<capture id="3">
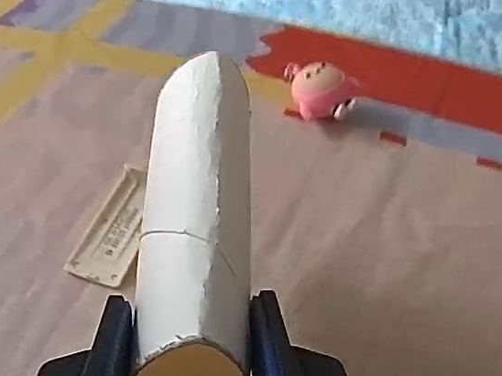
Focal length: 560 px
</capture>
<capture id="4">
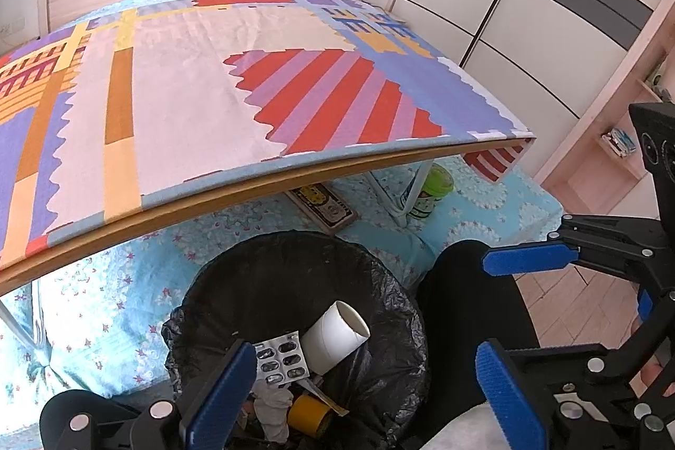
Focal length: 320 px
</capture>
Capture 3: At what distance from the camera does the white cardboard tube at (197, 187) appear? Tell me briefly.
Around 12.4 centimeters.

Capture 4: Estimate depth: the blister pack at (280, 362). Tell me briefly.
37.1 centimeters, roughly.

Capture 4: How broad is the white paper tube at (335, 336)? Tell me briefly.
roughly 5.5 centimeters

